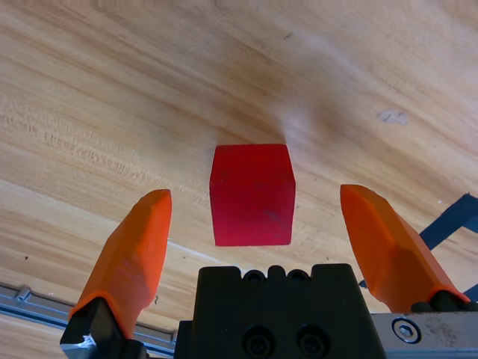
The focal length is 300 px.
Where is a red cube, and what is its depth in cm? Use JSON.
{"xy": [252, 182], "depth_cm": 13.1}
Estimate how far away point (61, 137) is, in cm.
16.7
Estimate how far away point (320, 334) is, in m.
0.064
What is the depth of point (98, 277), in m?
0.085
